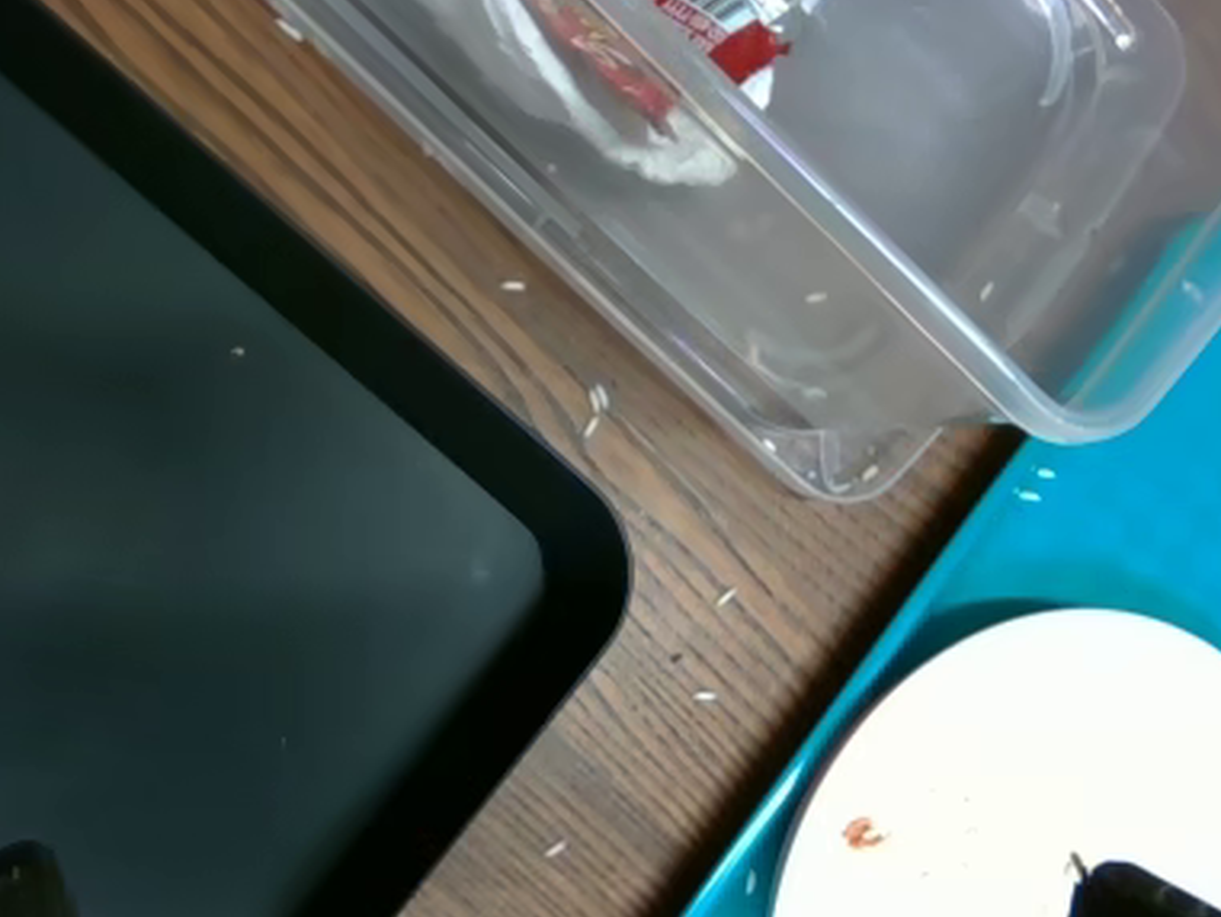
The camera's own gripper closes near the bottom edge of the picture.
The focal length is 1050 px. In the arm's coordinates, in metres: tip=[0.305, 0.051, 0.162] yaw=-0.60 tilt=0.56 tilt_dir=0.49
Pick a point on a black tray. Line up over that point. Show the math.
Black tray: pixel (68, 553)
Where the gripper would land: (380, 691)
Gap right in the picture ≈ -0.072 m
Gap up in the picture ≈ 0.032 m
Picture right, in the arm's axes = (cos(yaw), sin(yaw)) = (cos(-0.60), sin(-0.60)) = (0.825, -0.565)
Picture up, in the arm's axes = (-sin(yaw), cos(yaw)) = (0.565, 0.825)
Move = gap right * picture right + gap up * picture up = -0.072 * (0.825, -0.565) + 0.032 * (0.565, 0.825) = (-0.041, 0.067) m
New position = tip + move = (0.305, 0.051) + (-0.041, 0.067) = (0.264, 0.118) m
Length of the move = sqrt((-0.041)^2 + 0.067^2) = 0.079 m
Lined up before moving (within 0.02 m)? 0.079 >= 0.02, so no
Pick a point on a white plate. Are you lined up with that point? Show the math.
White plate: pixel (1078, 739)
Where the gripper would land: (380, 691)
Gap right in the picture ≈ 0.202 m
Gap up in the picture ≈ -0.017 m
Picture right, in the arm's axes = (cos(yaw), sin(yaw)) = (cos(-0.60), sin(-0.60)) = (0.825, -0.565)
Picture up, in the arm's axes = (-sin(yaw), cos(yaw)) = (0.565, 0.825)
Move = gap right * picture right + gap up * picture up = 0.202 * (0.825, -0.565) + (-0.017) * (0.565, 0.825) = (0.157, -0.128) m
New position = tip + move = (0.305, 0.051) + (0.157, -0.128) = (0.462, -0.077) m
Length of the move = sqrt(0.157^2 + (-0.128)^2) = 0.203 m
Lined up (within 0.02 m)? 0.203 >= 0.02, so no
